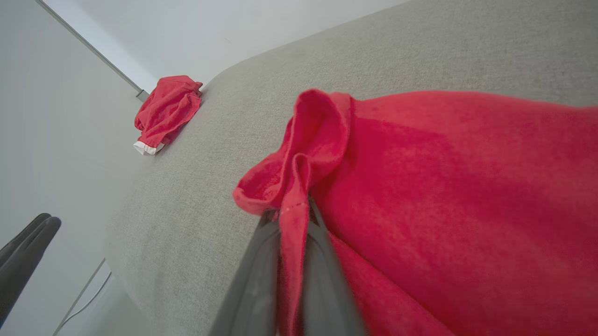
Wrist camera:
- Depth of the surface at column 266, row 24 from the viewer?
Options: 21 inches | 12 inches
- 21 inches
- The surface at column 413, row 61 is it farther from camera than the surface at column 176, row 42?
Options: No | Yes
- No
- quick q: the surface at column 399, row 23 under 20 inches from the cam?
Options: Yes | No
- Yes
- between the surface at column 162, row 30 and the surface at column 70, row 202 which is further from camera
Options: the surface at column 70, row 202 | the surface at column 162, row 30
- the surface at column 70, row 202
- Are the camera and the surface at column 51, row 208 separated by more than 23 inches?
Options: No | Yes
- Yes
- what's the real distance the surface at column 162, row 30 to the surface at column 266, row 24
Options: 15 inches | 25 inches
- 15 inches
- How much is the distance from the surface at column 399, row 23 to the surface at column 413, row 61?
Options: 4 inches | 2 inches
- 4 inches
